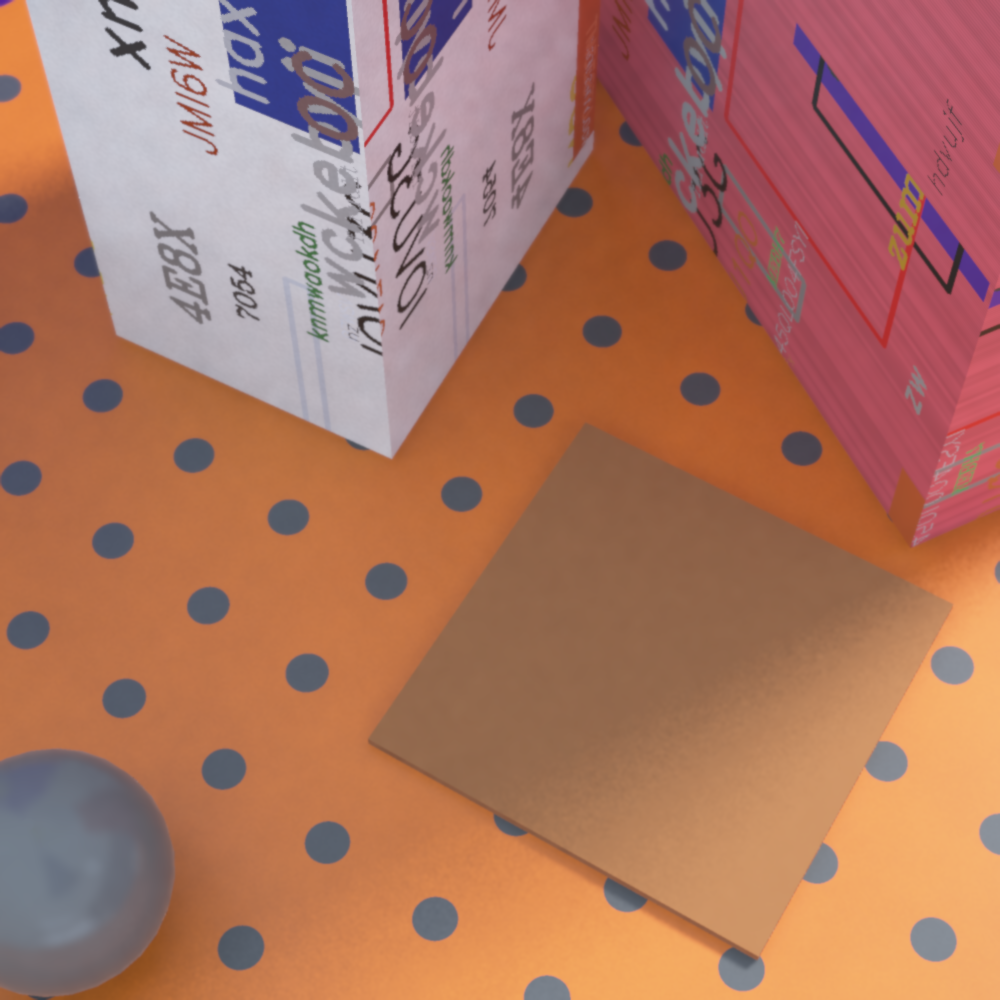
**What depth would a depth sensor at the camera report for the ball near (77, 871) in mm?**
Looks like 356 mm.

**I want to know how far the tile near (665, 685) is from the camera. Answer in mm.**
The tile near (665, 685) sits about 415 mm away.

**Say how far the tile near (665, 685) is from the ball near (77, 871). Answer in mm.**
That's roughly 121 mm.

